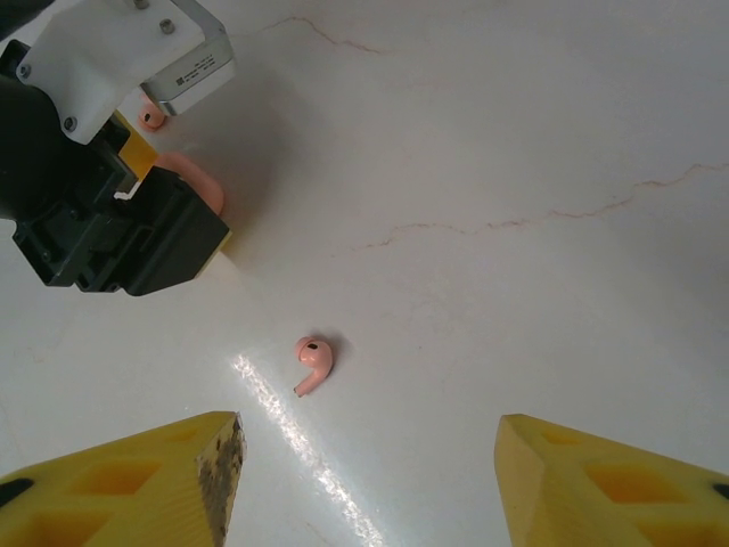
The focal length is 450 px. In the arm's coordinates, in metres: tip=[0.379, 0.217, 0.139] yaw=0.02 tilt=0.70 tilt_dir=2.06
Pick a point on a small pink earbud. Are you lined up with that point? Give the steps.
Small pink earbud: at (314, 353)
Where the gripper would land if lowered straight down: (461, 384)
Offset right in the image ≈ -0.070 m
Offset up in the image ≈ 0.013 m
Image right, in the arm's axes = (cos(yaw), sin(yaw)) = (cos(0.02), sin(0.02)) = (1.000, 0.020)
Image up, in the arm's axes = (-sin(yaw), cos(yaw)) = (-0.020, 1.000)
Move = offset right × image right + offset up × image up = -0.070 × (1.000, 0.020) + 0.013 × (-0.020, 1.000) = (-0.070, 0.012) m
Goal = tip + move = (0.379, 0.217) + (-0.070, 0.012) = (0.309, 0.229) m
Length of the move = √((-0.070)² + 0.012²) = 0.071 m
Lined up (within 0.02 m)? 0.071 ≥ 0.02, so no
